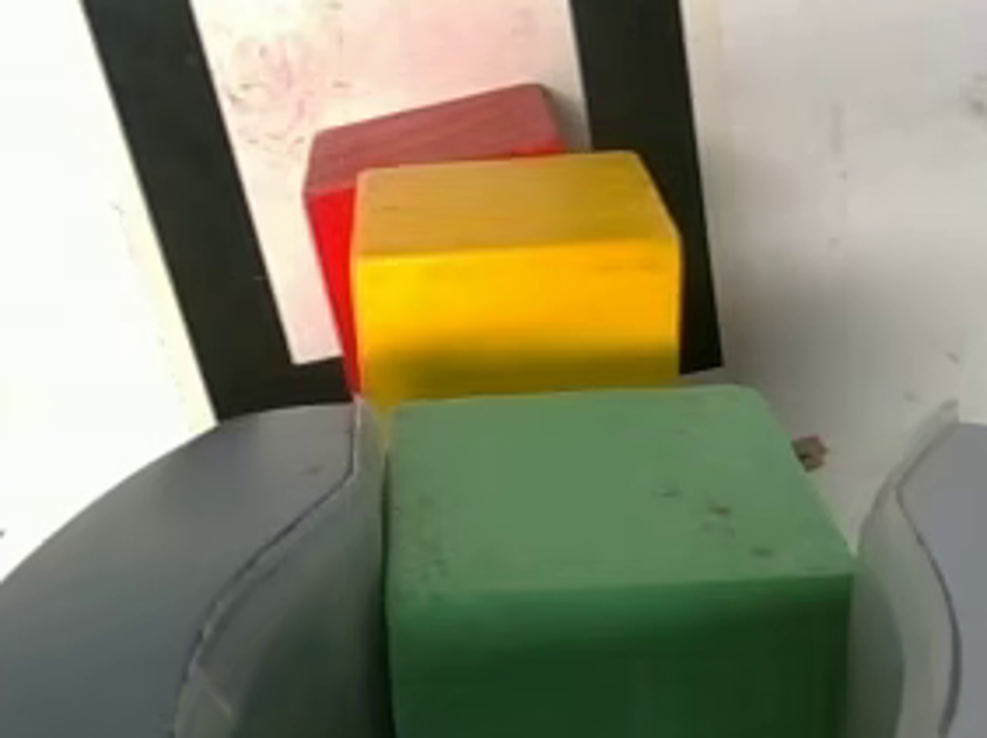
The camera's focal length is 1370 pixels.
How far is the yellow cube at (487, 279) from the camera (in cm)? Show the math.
True span: about 4.1 cm
Edge pixels: (354, 290), (682, 265)
Span in pixels = sqrt((682 - 354)^2 + (290 - 265)^2) = 329 px
Distance = focal length * true span / span in pixels = 1370 * 4.1 / 329 = 17.1 cm
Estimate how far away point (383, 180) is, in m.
0.194
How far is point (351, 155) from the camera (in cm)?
21.9
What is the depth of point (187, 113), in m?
0.237
